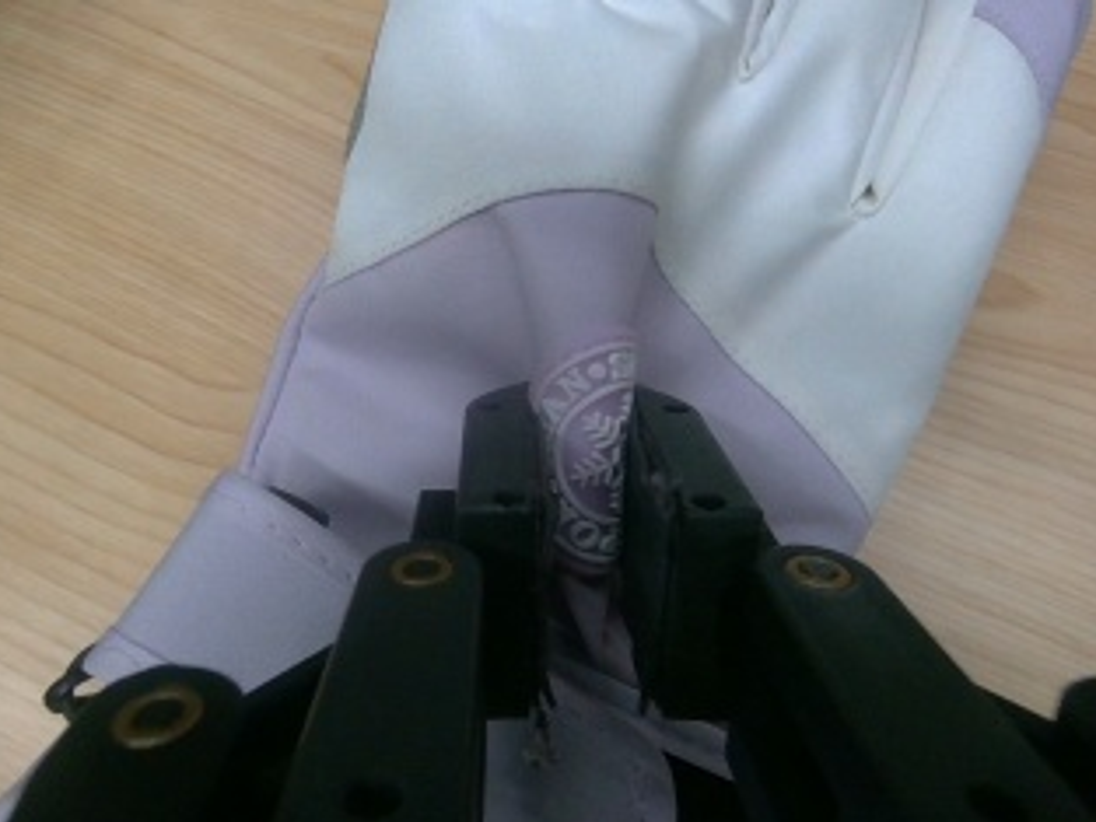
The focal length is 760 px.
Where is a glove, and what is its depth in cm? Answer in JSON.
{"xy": [677, 197], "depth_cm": 10.8}
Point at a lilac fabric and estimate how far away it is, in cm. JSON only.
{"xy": [1055, 43], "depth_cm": 11.4}
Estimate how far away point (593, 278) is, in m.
0.096
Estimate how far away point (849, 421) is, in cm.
11.8
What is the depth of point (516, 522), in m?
0.076
